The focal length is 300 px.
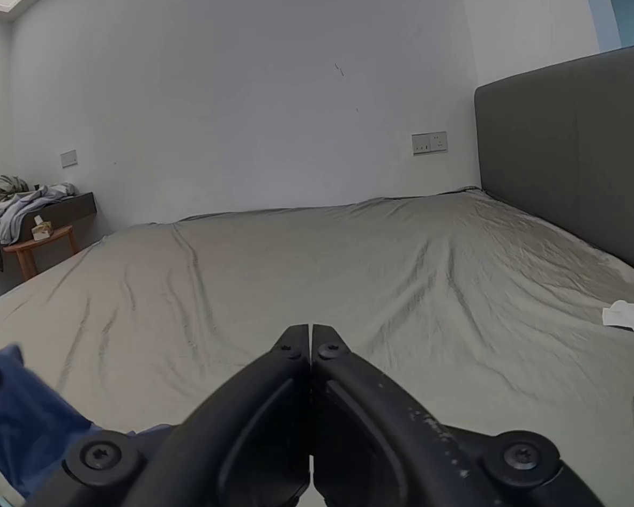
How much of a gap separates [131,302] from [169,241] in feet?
1.811

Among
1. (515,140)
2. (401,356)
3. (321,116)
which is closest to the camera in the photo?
(401,356)

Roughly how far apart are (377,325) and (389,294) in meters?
0.114

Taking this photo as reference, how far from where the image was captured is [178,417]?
0.393 metres

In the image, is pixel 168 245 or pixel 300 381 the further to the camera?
pixel 168 245

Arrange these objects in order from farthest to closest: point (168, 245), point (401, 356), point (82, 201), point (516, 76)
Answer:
point (82, 201) > point (168, 245) > point (516, 76) > point (401, 356)

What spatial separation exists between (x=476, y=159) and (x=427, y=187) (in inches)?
11.90

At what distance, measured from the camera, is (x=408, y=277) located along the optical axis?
2.352ft

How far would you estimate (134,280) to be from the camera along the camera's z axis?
34.70 inches

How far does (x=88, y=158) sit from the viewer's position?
4.961 feet

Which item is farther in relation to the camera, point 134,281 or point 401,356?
point 134,281

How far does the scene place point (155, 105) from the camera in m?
1.365

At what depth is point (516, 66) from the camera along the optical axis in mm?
841

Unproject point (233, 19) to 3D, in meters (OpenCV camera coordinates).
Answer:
(-0.427, -1.148, 1.166)

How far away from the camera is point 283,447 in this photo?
81mm

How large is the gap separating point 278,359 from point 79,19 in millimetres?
2389

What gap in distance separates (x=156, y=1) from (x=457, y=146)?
1841 millimetres

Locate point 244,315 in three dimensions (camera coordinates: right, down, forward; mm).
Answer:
(-158, 140, 658)

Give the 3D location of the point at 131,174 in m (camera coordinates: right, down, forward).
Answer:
(-1.094, -0.421, 1.531)

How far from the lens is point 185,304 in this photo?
71.6 cm

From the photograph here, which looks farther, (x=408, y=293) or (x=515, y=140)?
(x=515, y=140)

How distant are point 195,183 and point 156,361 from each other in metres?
1.212

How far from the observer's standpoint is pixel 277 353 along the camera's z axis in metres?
0.096
